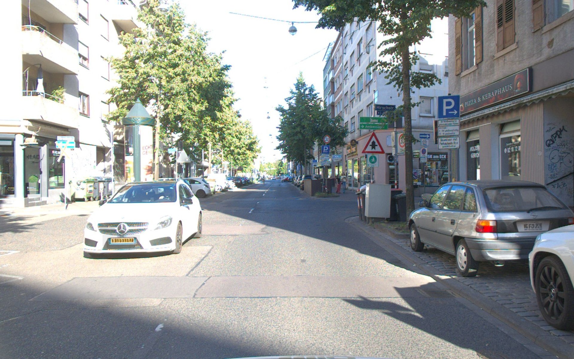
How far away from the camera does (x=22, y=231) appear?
47.1 ft

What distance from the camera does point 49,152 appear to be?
1017 inches

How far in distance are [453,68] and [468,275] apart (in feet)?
45.1

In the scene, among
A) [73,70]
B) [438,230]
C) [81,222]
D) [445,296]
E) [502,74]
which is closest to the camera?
[445,296]

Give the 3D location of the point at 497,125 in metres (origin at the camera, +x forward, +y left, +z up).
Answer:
(15.83, -6.76, 1.59)

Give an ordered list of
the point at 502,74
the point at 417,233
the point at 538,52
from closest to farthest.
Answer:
the point at 417,233 < the point at 538,52 < the point at 502,74

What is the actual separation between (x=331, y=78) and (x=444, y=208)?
2080 inches

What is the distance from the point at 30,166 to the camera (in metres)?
28.1

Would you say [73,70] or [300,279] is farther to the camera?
[73,70]

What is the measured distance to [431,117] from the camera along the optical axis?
3397 centimetres

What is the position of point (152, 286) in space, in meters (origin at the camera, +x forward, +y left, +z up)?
(6.64, 1.92, -1.44)

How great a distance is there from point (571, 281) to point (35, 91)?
27.8 metres

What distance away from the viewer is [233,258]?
358 inches

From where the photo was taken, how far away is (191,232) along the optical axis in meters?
11.0

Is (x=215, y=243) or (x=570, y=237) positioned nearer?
(x=570, y=237)

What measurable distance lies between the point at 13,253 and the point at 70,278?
371cm

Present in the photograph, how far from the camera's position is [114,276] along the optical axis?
752 centimetres

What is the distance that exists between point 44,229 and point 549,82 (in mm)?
14718

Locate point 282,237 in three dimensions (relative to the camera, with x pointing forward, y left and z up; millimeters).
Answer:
(12351, 250, -1474)

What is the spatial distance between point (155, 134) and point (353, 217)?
1687cm

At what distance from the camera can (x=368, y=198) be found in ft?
51.2

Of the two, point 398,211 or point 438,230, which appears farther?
point 398,211

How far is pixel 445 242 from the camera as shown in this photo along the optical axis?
8.53 m
